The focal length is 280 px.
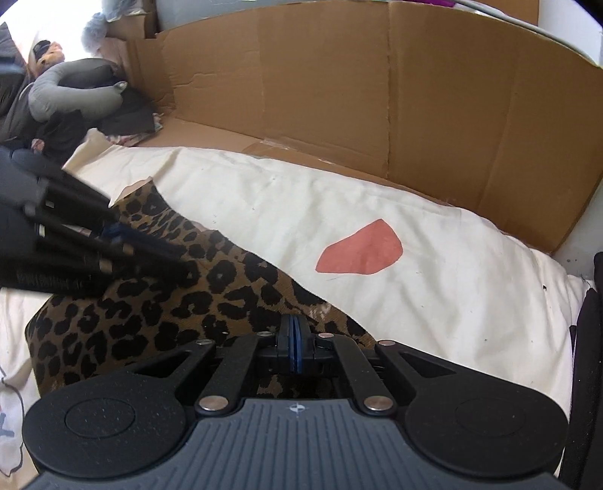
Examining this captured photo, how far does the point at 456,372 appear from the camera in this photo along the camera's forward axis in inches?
2.53

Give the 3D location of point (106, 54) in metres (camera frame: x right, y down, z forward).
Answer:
(-0.516, -0.538, 0.465)

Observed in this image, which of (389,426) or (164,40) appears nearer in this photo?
(389,426)

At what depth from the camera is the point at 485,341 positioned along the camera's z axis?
15.8 cm

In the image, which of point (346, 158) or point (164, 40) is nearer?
point (346, 158)

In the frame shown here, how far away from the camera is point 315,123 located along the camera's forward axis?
344 millimetres

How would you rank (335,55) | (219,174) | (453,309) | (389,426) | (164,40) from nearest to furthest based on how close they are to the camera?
(389,426)
(453,309)
(335,55)
(219,174)
(164,40)

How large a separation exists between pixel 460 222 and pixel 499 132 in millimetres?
99

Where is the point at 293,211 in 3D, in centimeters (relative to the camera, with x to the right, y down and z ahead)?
(-0.5, -4.1, 26.6)

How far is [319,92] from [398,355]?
327 mm

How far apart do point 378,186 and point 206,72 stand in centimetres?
38.2

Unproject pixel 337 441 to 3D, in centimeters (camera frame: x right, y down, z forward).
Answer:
(0.7, 3.6, 4.5)

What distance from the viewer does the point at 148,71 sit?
0.48 metres

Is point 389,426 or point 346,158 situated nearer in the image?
point 389,426

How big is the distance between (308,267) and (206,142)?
33.6 centimetres

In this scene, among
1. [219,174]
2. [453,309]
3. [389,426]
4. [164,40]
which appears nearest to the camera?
[389,426]

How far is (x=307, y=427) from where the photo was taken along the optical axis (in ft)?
0.16

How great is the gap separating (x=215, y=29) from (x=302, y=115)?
227 mm

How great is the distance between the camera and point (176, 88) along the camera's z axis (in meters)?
0.49

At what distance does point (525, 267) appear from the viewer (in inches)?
7.24

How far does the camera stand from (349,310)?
0.19 m

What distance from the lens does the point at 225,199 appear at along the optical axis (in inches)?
11.17

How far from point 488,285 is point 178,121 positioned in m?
0.63
